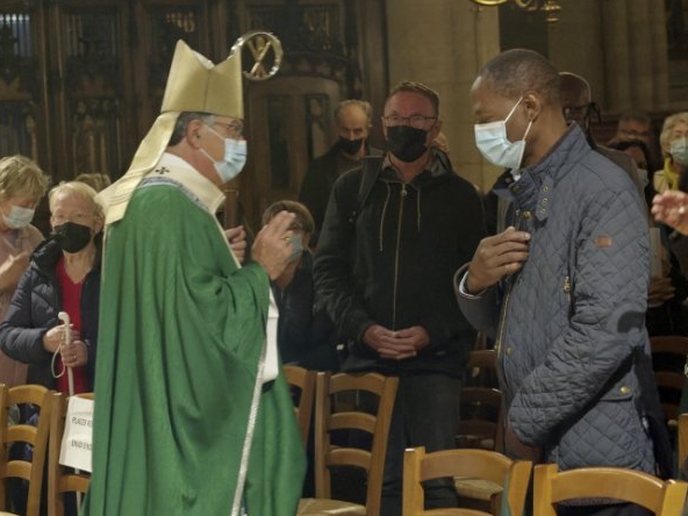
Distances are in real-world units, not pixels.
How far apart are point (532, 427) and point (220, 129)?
4.06 ft

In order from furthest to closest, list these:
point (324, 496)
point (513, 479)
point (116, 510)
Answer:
point (324, 496), point (116, 510), point (513, 479)

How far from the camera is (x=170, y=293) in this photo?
5007 millimetres

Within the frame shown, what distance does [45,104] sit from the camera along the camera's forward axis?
48.0 feet

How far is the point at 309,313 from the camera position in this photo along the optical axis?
7.09 m

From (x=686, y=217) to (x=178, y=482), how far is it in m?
1.46

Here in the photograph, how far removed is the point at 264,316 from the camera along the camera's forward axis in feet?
16.6

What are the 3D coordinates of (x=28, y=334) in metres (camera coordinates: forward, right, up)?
(6.69, -1.11, -0.27)

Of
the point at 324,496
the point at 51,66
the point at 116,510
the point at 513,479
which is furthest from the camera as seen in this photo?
the point at 51,66

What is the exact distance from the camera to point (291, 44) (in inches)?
598

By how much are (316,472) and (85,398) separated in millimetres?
890

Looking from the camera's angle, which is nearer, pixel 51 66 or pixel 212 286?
pixel 212 286

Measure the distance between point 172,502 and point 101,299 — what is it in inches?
24.4

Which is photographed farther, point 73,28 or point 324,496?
point 73,28

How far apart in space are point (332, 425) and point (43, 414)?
0.91 m

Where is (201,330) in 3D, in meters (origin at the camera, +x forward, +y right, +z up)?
(5.00, -0.37, -0.19)

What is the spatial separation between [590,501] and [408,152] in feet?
7.50

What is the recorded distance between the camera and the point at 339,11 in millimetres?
15063

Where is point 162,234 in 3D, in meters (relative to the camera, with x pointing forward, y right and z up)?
(5.04, -0.48, 0.06)

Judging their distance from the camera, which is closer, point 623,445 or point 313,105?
point 623,445

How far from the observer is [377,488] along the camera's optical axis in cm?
551

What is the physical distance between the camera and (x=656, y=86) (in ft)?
59.9

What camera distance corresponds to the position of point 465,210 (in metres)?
6.60
